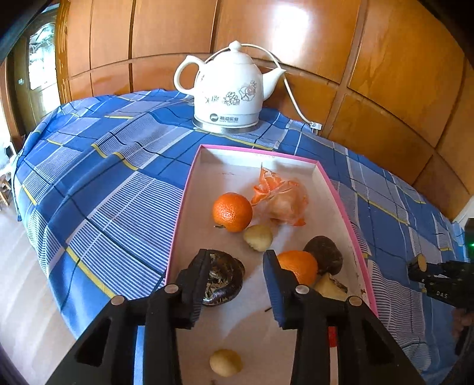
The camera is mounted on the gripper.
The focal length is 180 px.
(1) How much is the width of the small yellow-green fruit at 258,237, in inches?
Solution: 1.1 in
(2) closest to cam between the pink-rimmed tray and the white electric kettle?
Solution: The pink-rimmed tray
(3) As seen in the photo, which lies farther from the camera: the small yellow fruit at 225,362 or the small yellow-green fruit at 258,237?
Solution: The small yellow-green fruit
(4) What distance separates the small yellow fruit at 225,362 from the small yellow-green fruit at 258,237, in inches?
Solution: 4.5 in
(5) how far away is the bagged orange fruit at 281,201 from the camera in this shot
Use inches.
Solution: 6.9 in
